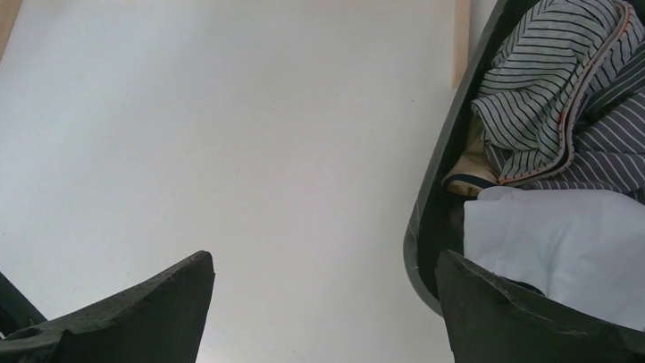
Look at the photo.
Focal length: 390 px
The striped cloth seen at (624, 113) lies roughly 0.290 meters from the fingertips.
Compared with the jaws, the white cloth seen at (611, 259) is off to the right.
The remaining forward travel before the fingers are even with the white cloth seen at (611, 259) is 0.051 meters.
